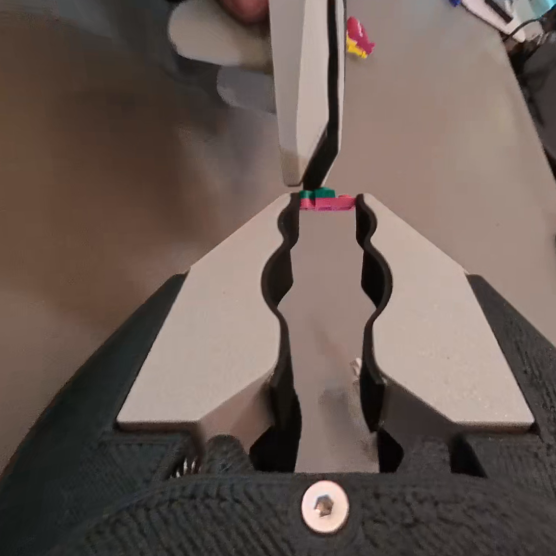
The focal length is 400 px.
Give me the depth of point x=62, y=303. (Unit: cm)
around 15.1 centimetres

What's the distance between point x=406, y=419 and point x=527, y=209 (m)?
around 0.362 metres

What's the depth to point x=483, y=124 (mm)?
around 351 millimetres

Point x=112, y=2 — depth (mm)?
around 191 millimetres

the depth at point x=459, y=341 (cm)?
around 7.6 centimetres

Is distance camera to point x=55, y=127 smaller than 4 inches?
no

